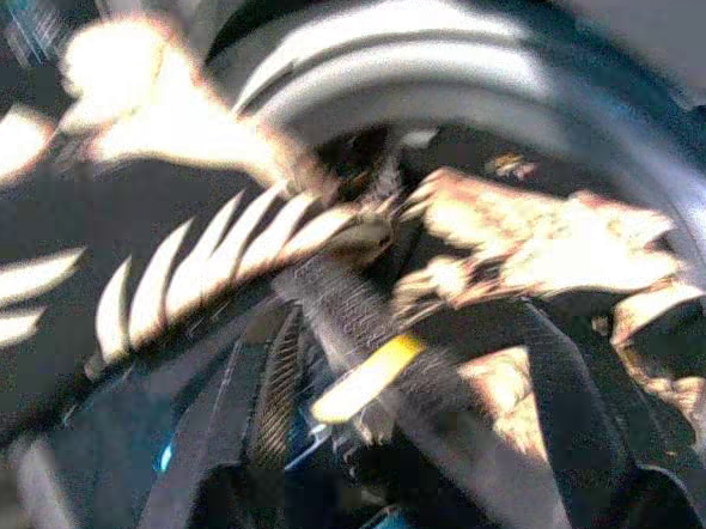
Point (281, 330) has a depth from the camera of 10.1 cm.
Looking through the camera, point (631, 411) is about 7.3 cm away.
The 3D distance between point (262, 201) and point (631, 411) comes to 9.9 cm.
